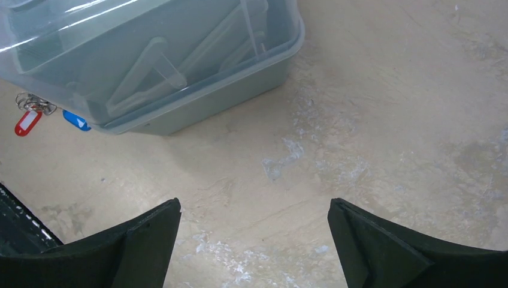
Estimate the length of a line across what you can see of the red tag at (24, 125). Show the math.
Actual span ≈ 4.1 cm
Opposite edges: (18, 135), (35, 111)
Apparent span = √((35 − 18)² + (135 − 111)²) = 29 px
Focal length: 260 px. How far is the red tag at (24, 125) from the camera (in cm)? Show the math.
Distance from the camera = focal length × actual span ÷ apparent span = 260 × 4.1 ÷ 29 = 36.8 cm
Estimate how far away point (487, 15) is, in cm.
32.9
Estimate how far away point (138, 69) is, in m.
0.19
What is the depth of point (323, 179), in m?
0.32
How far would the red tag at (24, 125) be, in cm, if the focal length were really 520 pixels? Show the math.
Distance from the camera = focal length × actual span ÷ apparent span = 520 × 4.1 ÷ 29 = 73.5 cm
